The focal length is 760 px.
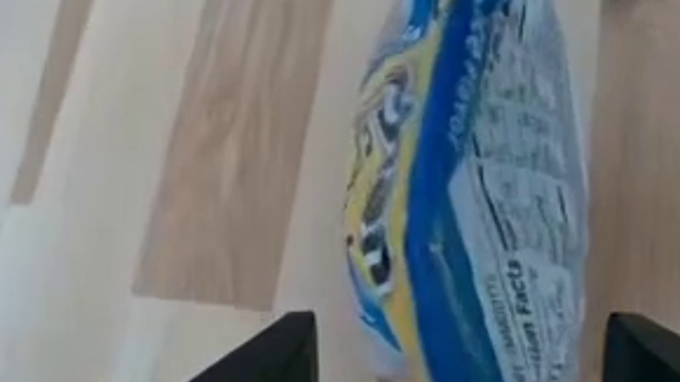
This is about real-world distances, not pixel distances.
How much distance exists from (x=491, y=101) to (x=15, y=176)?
18.8 cm

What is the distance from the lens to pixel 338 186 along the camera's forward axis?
0.234 metres

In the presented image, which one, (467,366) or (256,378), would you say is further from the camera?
(467,366)

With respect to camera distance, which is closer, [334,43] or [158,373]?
[158,373]

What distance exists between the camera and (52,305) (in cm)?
24.2

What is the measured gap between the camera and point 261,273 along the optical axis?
0.230 m

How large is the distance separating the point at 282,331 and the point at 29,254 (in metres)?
0.179

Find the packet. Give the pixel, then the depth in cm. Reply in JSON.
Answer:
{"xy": [470, 165], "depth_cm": 13.0}

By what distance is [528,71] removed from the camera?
0.466ft

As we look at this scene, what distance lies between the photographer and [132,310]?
235 millimetres

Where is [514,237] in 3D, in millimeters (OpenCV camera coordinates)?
(32, 9, 136)

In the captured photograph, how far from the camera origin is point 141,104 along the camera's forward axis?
26.2 cm

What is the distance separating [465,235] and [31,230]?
17.5 centimetres

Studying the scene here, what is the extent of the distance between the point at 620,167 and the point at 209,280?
0.128m

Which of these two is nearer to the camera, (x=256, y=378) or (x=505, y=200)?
(x=256, y=378)

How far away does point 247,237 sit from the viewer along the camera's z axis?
0.772 feet

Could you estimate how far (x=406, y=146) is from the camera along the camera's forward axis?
12.9 centimetres

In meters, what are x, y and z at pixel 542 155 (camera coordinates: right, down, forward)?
(0.039, -0.007, 0.142)
